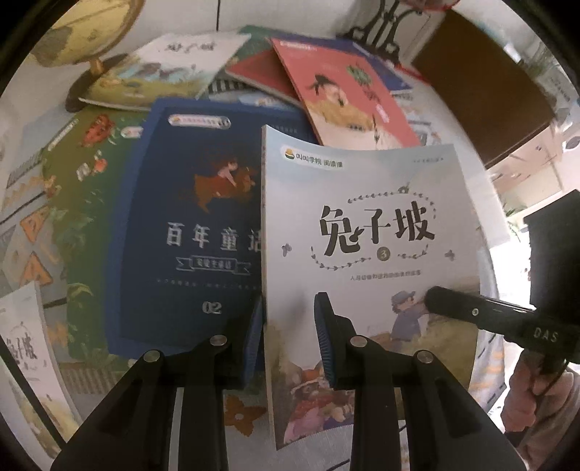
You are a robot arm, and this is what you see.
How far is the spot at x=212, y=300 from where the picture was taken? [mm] Roughly 139 millimetres.
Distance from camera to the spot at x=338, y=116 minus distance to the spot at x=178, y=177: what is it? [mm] Roughly 46 millimetres.
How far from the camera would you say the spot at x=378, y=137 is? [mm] Roughly 206 millimetres.
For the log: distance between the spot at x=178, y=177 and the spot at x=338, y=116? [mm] Roughly 161 millimetres.
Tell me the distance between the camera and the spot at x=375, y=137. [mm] Roughly 205 millimetres.
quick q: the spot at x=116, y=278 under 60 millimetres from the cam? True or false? False.
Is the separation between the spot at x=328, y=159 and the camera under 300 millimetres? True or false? True.
